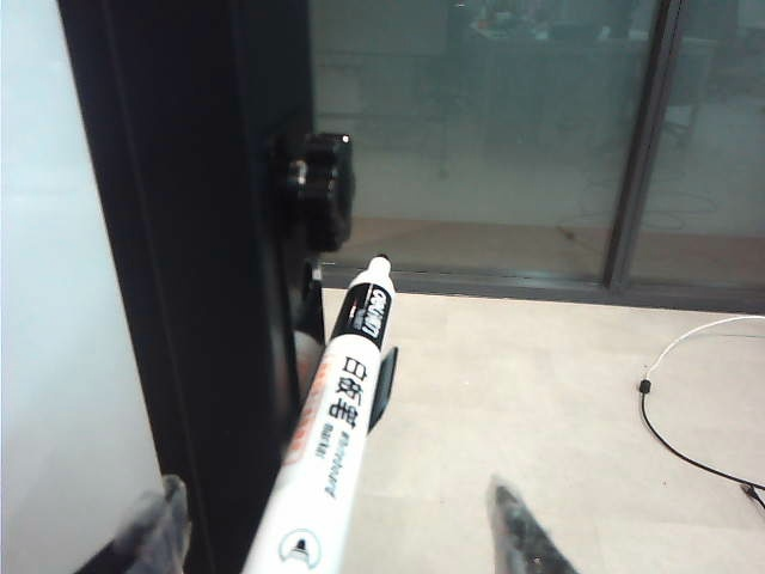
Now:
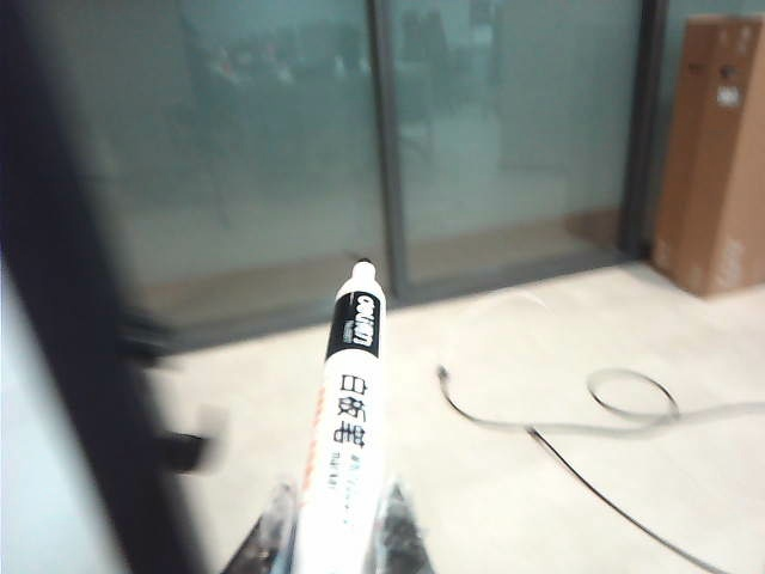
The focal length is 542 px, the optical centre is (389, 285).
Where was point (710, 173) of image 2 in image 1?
out of view
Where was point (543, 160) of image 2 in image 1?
out of view
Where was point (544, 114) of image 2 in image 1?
out of view
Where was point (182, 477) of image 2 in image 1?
hidden
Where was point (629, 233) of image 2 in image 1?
out of view
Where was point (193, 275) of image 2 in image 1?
[398, 216]
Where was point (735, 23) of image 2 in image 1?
out of view
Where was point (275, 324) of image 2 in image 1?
[466, 285]
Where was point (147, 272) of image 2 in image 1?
[358, 203]
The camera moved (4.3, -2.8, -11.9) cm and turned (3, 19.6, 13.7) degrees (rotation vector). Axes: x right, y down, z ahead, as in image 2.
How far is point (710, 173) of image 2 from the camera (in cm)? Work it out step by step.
Same point in image 1: out of view, so can't triangulate
Depth by eye ≈ 168.5 cm
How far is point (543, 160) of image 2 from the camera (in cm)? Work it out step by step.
Same point in image 1: out of view, so can't triangulate
Depth by eye ≈ 184.4 cm
